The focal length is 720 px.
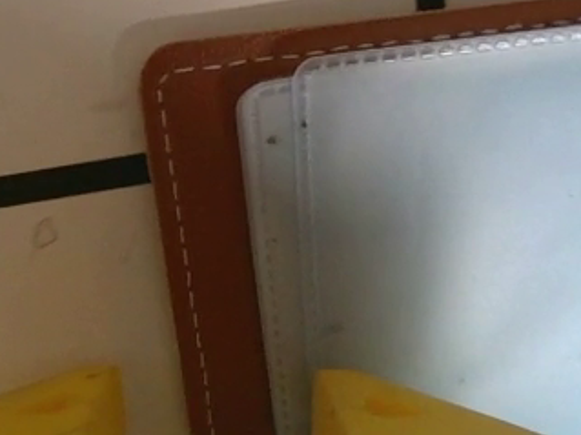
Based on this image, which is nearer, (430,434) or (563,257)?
(430,434)

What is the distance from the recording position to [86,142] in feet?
0.277

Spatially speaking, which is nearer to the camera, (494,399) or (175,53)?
(175,53)

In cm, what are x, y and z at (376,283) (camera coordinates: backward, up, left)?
(-9.6, -0.8, -1.1)

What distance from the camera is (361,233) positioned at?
94 millimetres

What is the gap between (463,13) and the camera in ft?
0.294

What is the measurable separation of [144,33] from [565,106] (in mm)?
53

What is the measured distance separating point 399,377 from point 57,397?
0.045 m

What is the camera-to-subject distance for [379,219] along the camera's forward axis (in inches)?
3.67

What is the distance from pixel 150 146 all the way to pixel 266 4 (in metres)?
0.022

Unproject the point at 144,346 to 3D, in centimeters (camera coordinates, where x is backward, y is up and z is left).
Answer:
(-9.5, -1.7, 1.9)

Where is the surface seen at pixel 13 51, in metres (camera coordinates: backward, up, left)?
(-0.079, 0.019, 0.032)

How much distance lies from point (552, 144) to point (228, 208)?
42mm

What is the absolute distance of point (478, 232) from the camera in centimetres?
9.7

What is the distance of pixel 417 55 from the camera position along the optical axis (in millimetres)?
87

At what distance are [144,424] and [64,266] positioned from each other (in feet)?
0.083

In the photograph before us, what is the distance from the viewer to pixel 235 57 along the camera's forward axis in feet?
0.277

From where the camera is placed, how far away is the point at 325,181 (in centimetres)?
9.0

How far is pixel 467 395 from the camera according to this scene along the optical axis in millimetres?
104

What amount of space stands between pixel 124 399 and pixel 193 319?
15mm
